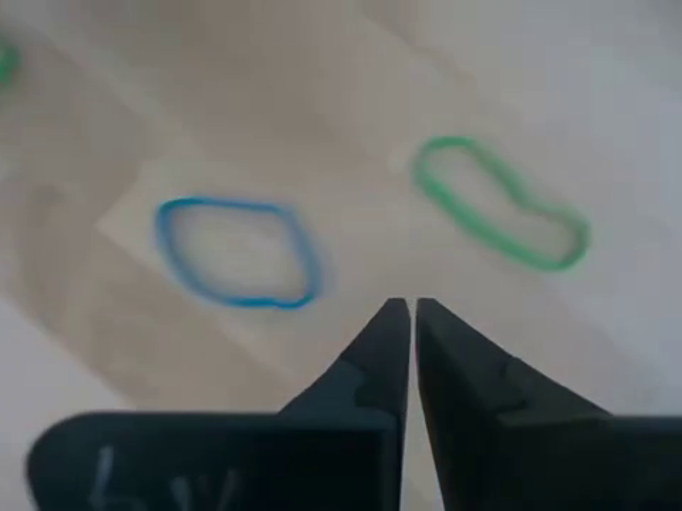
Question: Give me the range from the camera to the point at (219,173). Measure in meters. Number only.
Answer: 0.197

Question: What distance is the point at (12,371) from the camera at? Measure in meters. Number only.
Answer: 0.200

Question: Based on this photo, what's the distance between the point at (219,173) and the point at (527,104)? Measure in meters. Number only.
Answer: 0.130

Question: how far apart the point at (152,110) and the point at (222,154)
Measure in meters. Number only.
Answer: 0.037

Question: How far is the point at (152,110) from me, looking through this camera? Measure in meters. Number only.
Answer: 0.201

